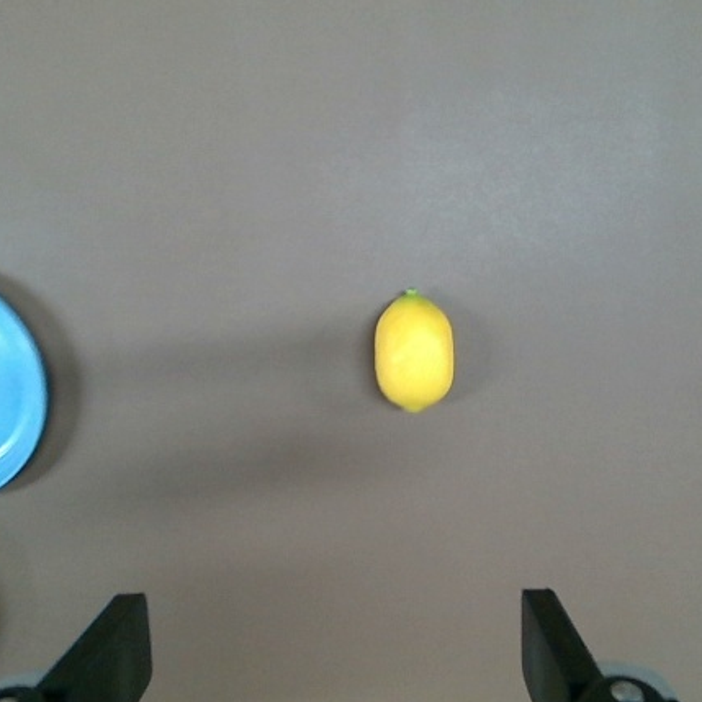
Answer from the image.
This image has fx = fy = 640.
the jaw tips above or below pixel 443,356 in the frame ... below
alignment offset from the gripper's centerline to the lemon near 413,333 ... 3.8 cm right and 5.2 cm up
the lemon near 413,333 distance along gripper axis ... 29.7 cm
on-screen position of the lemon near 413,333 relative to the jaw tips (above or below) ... above
